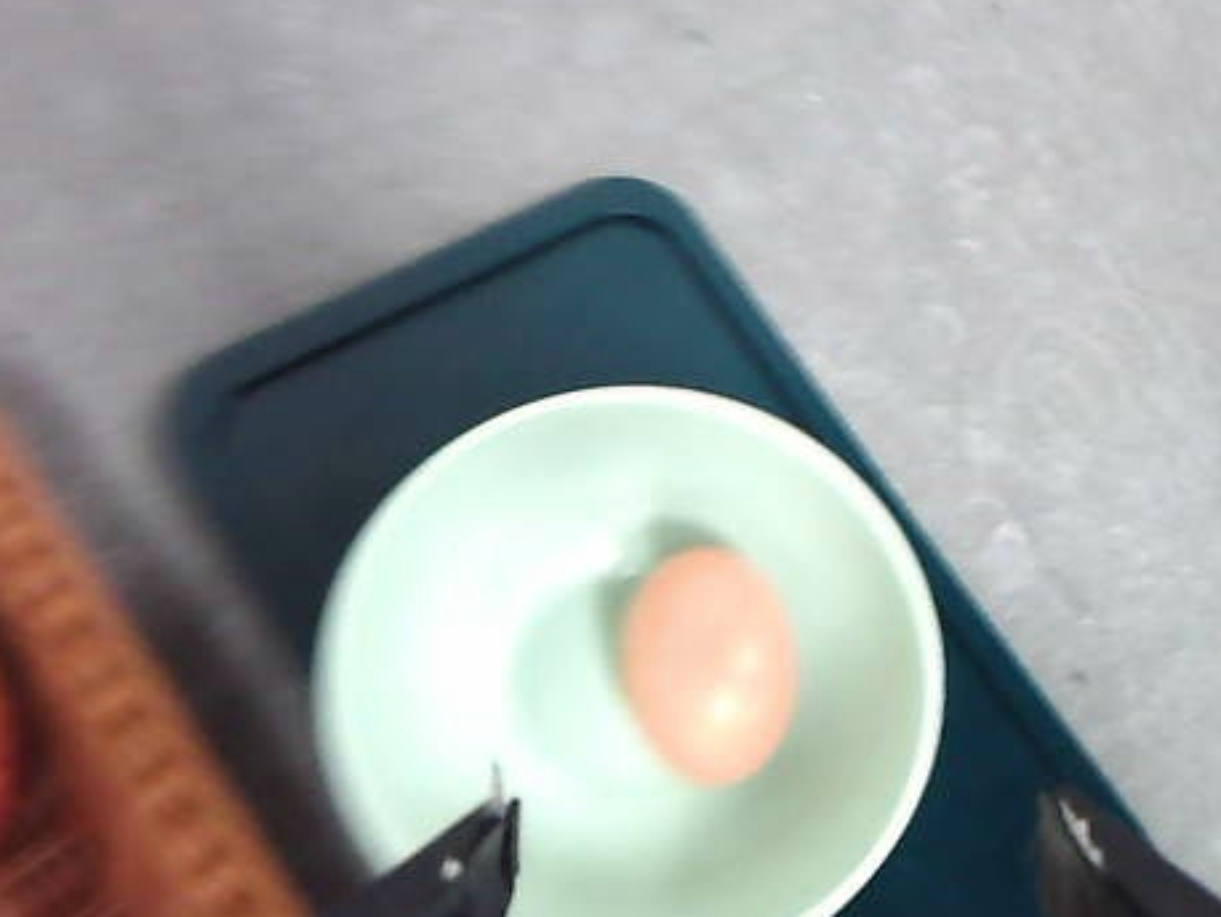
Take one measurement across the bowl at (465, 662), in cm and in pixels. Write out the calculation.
Real size ≈ 13.8 cm
Edges: (389, 498), (876, 866)
Size in the image = √((876 - 389)² + (866 - 498)²) = 610 px
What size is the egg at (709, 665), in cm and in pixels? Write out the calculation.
Real size ≈ 6.0 cm
Edges: (709, 547), (709, 785)
Size in the image = 785 - 547 = 238 px
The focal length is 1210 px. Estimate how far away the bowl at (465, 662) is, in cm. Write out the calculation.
Depth = focal length × real size / size in the image = 1210 × 13.8 / 610 = 27.4 cm
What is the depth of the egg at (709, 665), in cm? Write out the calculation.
Depth = focal length × real size / size in the image = 1210 × 6.0 / 238 = 30.5 cm
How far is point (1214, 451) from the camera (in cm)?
38.8
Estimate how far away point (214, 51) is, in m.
0.370
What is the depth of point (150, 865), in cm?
24.7
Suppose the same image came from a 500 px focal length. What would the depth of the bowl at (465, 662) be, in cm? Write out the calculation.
Depth = focal length × real size / size in the image = 500 × 13.8 / 610 = 11.3 cm
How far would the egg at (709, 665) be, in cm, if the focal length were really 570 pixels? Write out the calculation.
Depth = focal length × real size / size in the image = 570 × 6.0 / 238 = 14.4 cm
